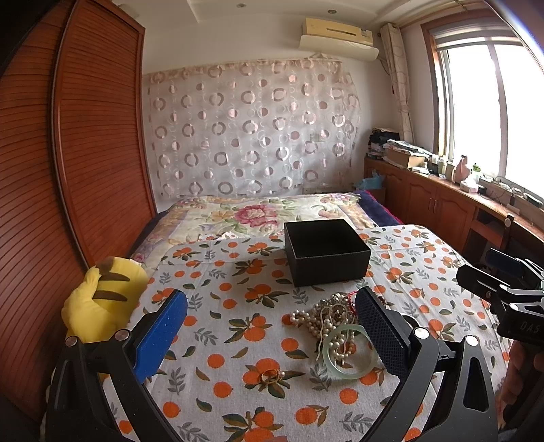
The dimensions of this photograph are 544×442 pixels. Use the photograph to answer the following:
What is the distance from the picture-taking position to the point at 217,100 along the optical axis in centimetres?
176.0

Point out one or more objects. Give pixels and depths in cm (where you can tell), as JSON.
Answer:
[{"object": "wooden wardrobe", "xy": [85, 136]}, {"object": "gold ring", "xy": [270, 375]}, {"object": "floral bedspread", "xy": [258, 213], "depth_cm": 129.8}, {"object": "pale green bangle", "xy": [350, 352]}, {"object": "open black box", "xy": [326, 252]}, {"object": "yellow plush toy", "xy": [102, 299], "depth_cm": 38.0}]

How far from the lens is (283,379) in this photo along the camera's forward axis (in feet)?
0.621

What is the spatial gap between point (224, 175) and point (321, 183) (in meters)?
1.059

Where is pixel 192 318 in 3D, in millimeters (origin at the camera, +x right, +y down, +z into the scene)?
(-116, 127, 273)

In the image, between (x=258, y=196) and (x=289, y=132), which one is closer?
(x=289, y=132)

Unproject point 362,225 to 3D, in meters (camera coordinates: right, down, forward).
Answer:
(0.514, -0.031, 1.102)

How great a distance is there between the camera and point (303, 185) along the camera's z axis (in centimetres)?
226.9

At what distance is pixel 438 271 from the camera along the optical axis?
1.041ft

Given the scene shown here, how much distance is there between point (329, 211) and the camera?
129.0cm

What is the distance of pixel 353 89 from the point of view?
70.49 inches

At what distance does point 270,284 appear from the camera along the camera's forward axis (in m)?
0.338

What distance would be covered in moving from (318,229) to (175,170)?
2.072 metres

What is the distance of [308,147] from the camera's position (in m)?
2.081

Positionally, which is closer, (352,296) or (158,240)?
(352,296)

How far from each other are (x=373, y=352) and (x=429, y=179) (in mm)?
1612

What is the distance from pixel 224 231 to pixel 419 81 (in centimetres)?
237.4

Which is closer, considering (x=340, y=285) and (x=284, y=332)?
(x=284, y=332)
